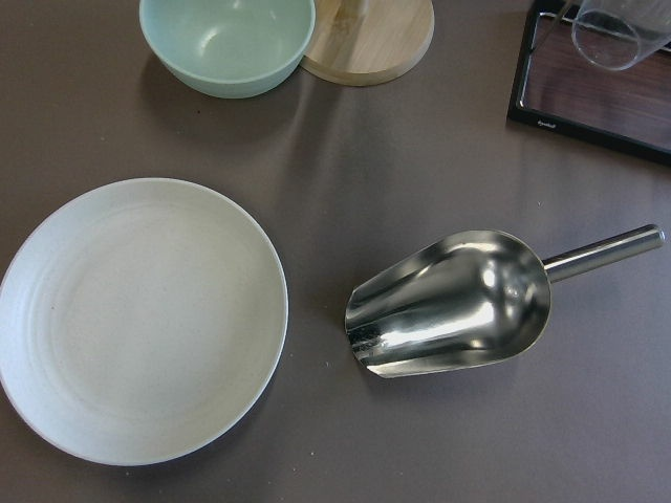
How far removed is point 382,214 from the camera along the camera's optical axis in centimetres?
40.3

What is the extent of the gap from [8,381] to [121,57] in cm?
27.7

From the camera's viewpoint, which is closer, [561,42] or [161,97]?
[161,97]

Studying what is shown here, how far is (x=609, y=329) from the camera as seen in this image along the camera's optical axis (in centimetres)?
39.1

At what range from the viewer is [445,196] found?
41.2cm

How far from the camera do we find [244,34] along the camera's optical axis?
1.405 ft

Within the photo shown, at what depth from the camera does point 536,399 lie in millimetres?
371

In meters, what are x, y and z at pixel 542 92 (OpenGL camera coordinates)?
(0.189, 0.144, -0.444)

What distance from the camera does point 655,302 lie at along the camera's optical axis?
1.319 feet

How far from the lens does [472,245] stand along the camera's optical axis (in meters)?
0.364

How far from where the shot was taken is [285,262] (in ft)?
1.264

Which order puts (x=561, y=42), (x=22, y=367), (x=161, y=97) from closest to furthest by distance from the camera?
(x=22, y=367), (x=161, y=97), (x=561, y=42)

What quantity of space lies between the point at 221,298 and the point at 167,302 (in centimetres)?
4.1

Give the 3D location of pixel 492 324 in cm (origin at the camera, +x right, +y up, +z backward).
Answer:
(11.4, -5.5, -35.5)

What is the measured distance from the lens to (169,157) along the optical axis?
1.316 ft

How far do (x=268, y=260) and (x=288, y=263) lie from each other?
0.058ft

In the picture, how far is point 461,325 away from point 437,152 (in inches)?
6.15

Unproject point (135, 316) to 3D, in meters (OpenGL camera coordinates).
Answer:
(-0.150, -0.050, -0.363)

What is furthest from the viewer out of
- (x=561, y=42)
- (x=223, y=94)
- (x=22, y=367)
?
(x=561, y=42)

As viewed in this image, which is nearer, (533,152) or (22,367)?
(22,367)

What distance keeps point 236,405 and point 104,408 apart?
0.305 feet

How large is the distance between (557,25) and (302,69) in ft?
0.828

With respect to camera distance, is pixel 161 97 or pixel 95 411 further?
pixel 161 97
